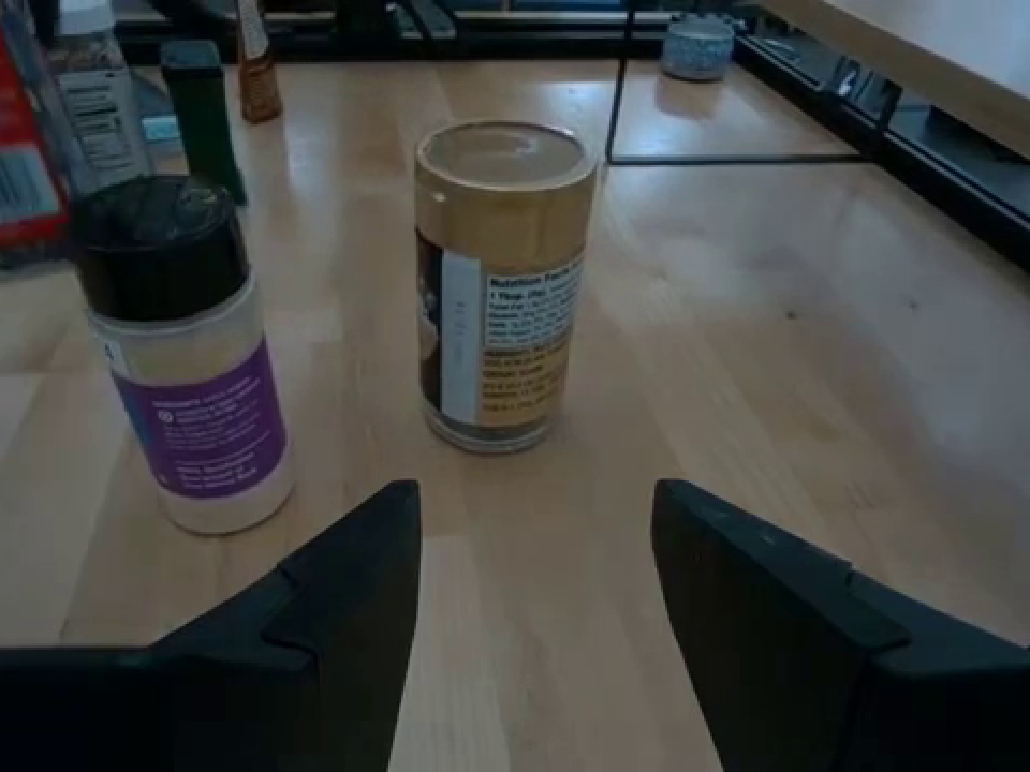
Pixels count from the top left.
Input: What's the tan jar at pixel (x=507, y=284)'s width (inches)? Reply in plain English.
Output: The true width of the tan jar at pixel (x=507, y=284) is 2.2 in.
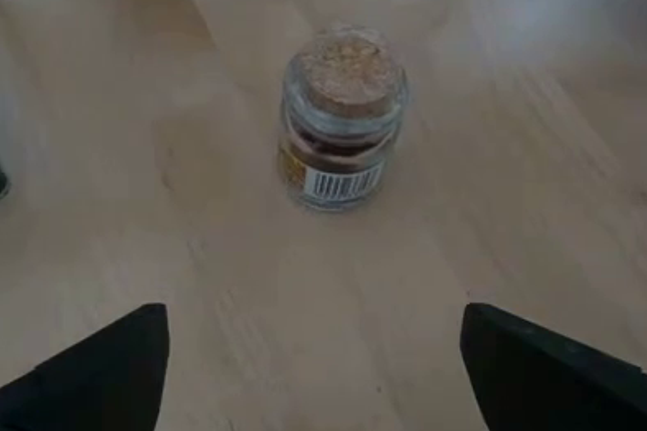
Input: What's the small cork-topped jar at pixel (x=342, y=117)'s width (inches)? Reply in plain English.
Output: The true width of the small cork-topped jar at pixel (x=342, y=117) is 1.5 in.
